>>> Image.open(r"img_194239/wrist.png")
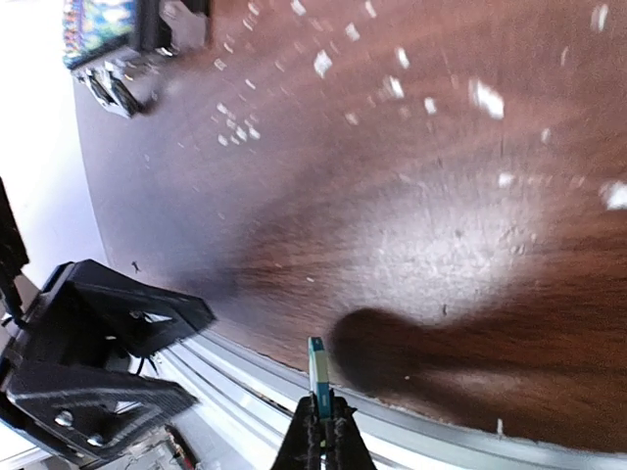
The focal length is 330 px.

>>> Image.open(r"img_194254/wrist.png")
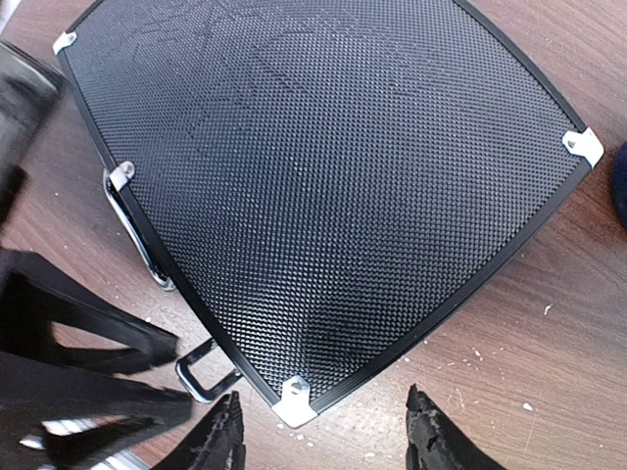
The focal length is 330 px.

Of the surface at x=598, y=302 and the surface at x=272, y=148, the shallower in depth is the surface at x=272, y=148.
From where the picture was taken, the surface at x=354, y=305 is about thirteen centimetres away.
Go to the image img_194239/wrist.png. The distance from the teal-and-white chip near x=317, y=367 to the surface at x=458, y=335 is four centimetres.
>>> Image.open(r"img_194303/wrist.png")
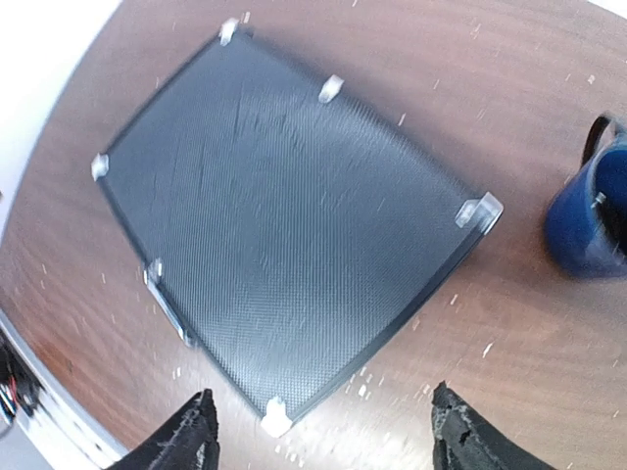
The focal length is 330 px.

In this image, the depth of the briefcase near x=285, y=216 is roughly twenty-two centimetres.
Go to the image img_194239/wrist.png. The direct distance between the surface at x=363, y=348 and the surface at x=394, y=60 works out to nine centimetres.
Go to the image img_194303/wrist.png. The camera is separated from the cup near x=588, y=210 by sixteen centimetres.
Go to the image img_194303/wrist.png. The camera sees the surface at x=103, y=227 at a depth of thirty-three centimetres.
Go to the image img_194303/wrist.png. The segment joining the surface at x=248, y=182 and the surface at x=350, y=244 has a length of eight centimetres.
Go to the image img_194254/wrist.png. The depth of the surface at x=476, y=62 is thirteen centimetres.
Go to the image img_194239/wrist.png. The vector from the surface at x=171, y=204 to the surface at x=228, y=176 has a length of eight centimetres.
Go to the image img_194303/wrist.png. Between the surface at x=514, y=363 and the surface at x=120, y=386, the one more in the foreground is the surface at x=514, y=363.
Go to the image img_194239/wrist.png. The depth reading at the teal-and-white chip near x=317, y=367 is nine centimetres.
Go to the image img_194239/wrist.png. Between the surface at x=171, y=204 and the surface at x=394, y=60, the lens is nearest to the surface at x=394, y=60.
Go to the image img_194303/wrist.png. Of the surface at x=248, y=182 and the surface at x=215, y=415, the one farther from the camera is the surface at x=248, y=182.
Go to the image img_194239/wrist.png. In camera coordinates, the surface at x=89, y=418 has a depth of eleven centimetres.
